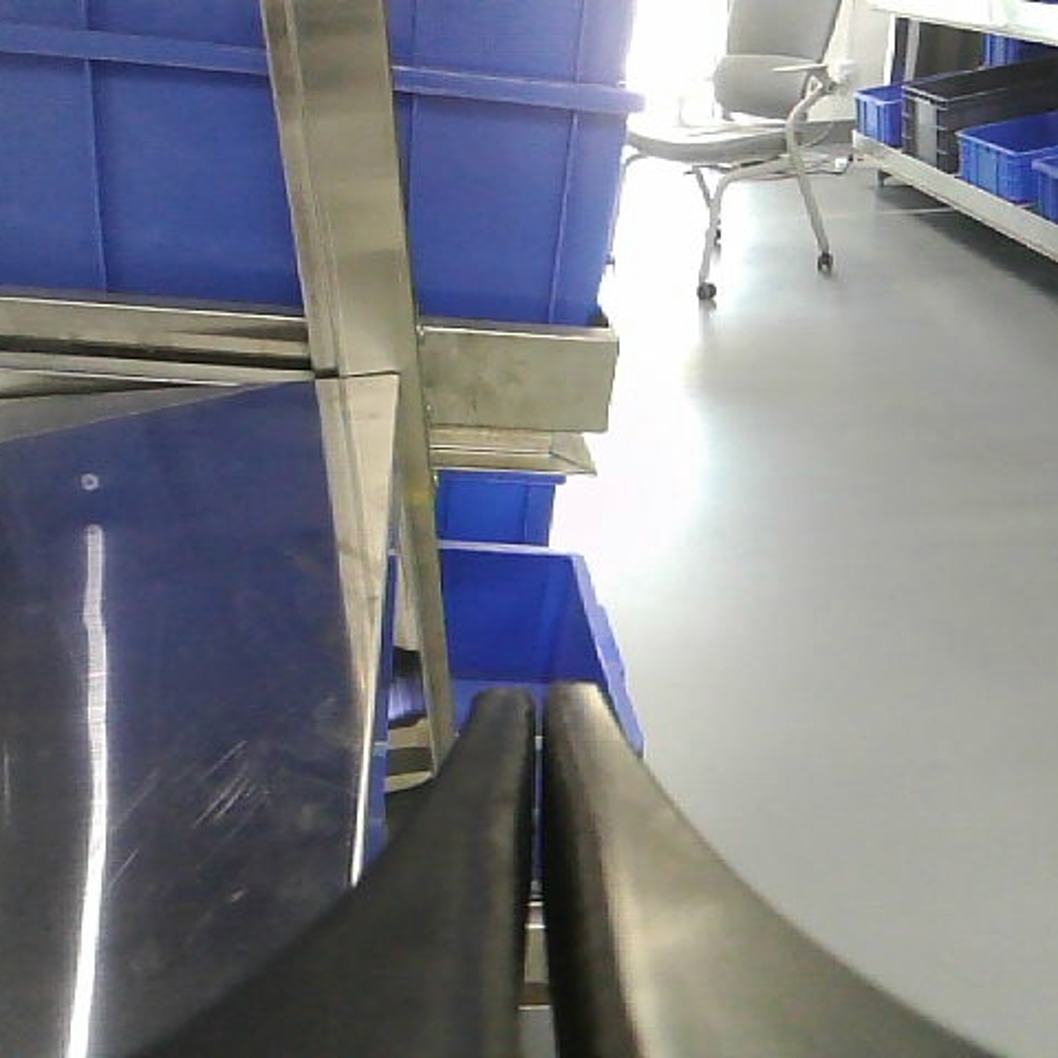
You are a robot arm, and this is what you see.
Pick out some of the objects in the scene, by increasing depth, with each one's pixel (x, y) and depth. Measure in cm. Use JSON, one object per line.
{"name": "blue plastic bin", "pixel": [532, 618], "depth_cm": 131.7}
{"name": "gray office chair", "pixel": [770, 76], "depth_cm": 345.6}

